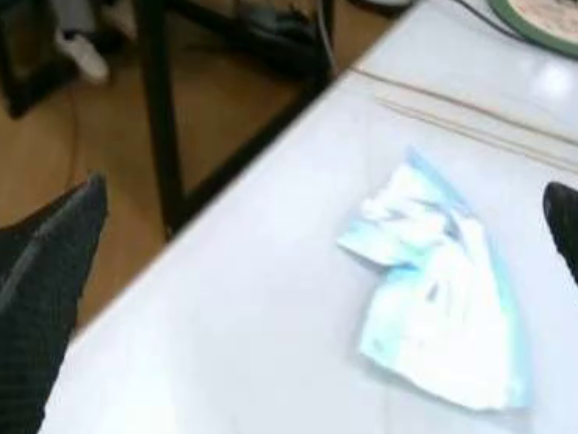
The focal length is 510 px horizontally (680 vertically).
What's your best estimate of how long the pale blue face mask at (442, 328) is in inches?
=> Probably 6.1 inches.
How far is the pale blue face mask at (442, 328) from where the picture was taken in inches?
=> The pale blue face mask at (442, 328) sits about 11.8 inches away.
